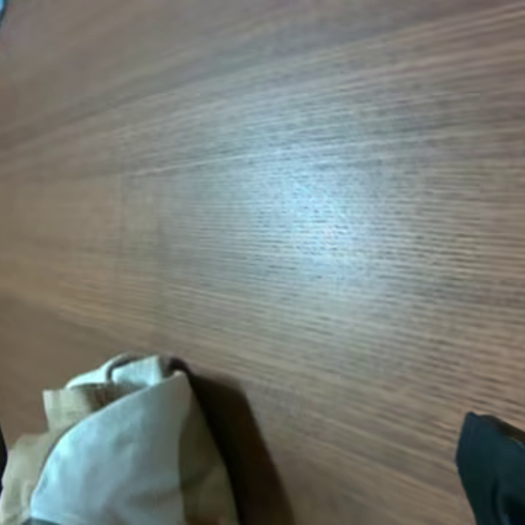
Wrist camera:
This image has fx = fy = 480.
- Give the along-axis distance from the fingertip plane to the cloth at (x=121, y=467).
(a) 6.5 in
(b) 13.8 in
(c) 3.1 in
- c
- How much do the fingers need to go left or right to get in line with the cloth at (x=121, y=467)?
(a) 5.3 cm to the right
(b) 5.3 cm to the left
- b
